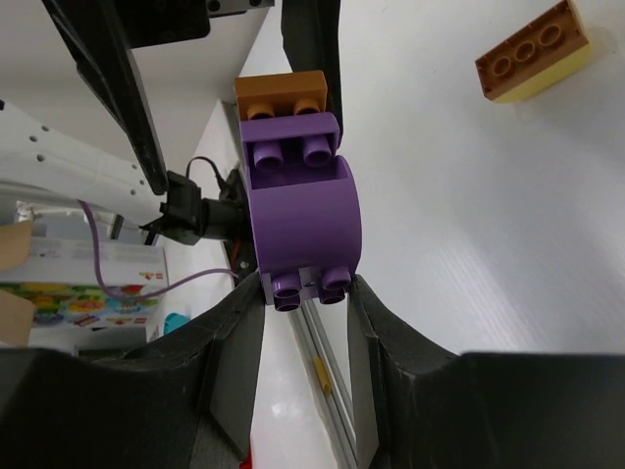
1. Work out how far the surface at (132, 61) is from the camera's viewpoint.
~13.2 cm
2. Is distance camera to the surface at (48, 216) smaller than 200 cm? Write 1 for yes and 0 for no.
1
3. What is the distance between the surface at (336, 289) and the surface at (500, 291), measured point to point?
~19.2 cm
4. From the viewpoint of this shot, is the surface at (314, 105) under 10 cm away? Write 1 for yes and 0 for no.
0
5. How far does the camera sit from the surface at (308, 348)?
~7.7 cm
6. How much deeper does the surface at (537, 326) sit in the image than the surface at (336, 289)?
~12.0 cm
7. what is distance of the surface at (500, 291) to the camera
~26.9 cm
8. Estimate the distance that separates the surface at (314, 105) and the surface at (132, 61).
~6.4 cm
